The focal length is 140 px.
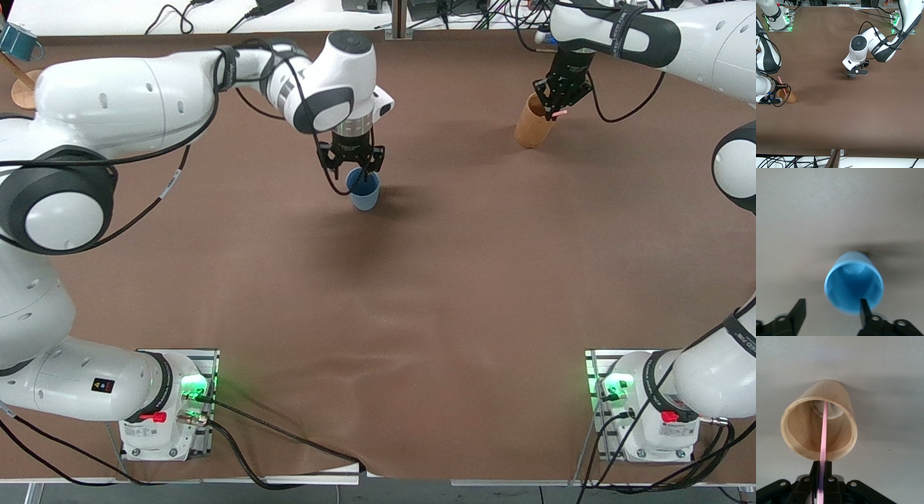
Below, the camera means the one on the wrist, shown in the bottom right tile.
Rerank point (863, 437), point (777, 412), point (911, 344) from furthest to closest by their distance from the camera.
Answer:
point (863, 437), point (777, 412), point (911, 344)

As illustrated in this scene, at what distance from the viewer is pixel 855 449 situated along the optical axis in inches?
12.17

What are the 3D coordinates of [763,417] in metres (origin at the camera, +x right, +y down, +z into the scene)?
(-0.162, -0.004, 0.279)

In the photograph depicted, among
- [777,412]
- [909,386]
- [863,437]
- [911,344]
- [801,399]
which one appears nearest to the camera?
[801,399]

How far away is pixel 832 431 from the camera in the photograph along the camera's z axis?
0.688 feet

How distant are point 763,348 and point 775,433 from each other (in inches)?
6.67

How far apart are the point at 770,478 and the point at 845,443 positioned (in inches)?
11.64

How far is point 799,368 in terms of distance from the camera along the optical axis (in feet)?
0.786

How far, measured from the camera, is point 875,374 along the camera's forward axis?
0.803 feet

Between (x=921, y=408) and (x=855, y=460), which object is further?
(x=855, y=460)

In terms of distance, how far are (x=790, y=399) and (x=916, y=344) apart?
23.9 cm

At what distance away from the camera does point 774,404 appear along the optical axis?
0.267m

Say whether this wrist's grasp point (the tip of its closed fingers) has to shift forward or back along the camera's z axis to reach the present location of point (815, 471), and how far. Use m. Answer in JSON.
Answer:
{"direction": "back", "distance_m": 0.030}

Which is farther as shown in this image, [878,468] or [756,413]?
[878,468]

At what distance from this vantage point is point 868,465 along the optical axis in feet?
1.079

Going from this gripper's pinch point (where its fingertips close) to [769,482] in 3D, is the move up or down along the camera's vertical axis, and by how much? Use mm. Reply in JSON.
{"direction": "down", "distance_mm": 111}

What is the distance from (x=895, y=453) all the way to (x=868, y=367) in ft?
0.650

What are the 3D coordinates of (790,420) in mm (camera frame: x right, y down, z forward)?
(-52, 1, 140)

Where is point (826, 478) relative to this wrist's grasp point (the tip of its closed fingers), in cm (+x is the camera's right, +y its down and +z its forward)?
(0.8, -0.9, -4.4)

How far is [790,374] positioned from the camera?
24.3 cm

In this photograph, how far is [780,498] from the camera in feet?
0.330

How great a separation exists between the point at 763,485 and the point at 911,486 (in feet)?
1.294

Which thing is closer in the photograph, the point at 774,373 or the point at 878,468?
the point at 774,373

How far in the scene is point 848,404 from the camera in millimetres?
166

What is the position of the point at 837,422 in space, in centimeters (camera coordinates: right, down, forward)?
(-0.4, 0.4, 23.0)

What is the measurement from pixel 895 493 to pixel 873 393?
0.281 meters

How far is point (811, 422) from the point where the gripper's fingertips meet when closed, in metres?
0.066
